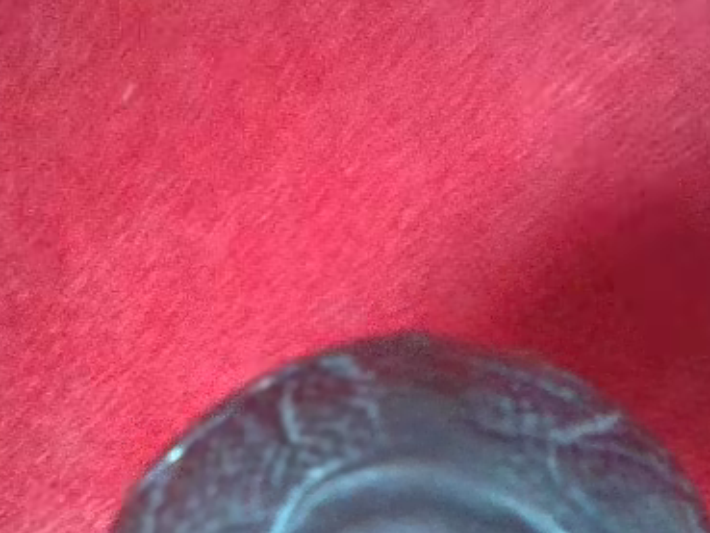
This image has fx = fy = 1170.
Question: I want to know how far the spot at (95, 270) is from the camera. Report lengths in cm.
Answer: 25.0 centimeters.

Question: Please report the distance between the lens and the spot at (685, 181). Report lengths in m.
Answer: 0.256 meters.

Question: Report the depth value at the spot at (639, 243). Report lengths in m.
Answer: 0.255 meters.

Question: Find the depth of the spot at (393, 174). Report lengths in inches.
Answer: 10.0 inches.

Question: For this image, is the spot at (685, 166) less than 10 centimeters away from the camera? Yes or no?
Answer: No.

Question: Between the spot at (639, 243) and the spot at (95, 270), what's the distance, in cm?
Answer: 11.8 centimeters.

